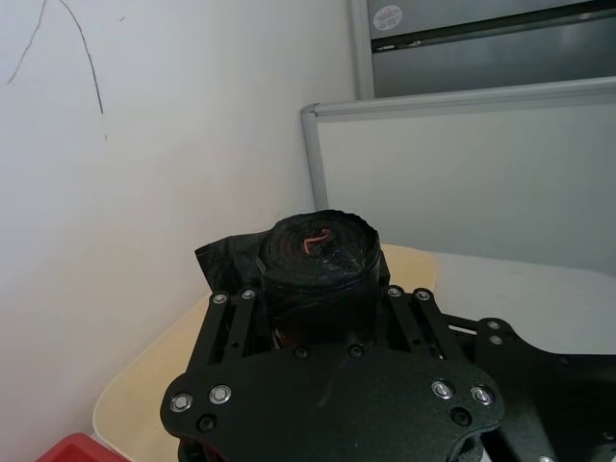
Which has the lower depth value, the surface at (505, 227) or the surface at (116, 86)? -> surface at (116, 86)
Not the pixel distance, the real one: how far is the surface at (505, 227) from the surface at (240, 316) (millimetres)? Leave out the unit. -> 658
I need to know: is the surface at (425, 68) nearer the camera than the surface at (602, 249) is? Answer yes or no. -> No.
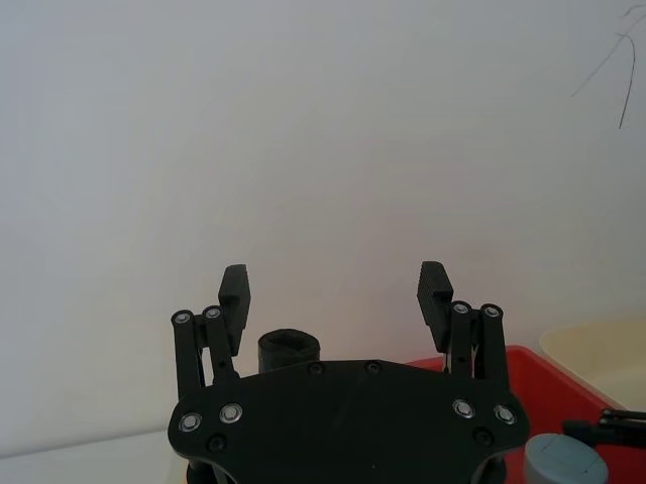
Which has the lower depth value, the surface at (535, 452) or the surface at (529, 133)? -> surface at (535, 452)
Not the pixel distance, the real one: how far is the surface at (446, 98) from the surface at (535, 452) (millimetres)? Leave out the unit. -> 356
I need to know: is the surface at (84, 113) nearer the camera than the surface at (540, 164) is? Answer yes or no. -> Yes.
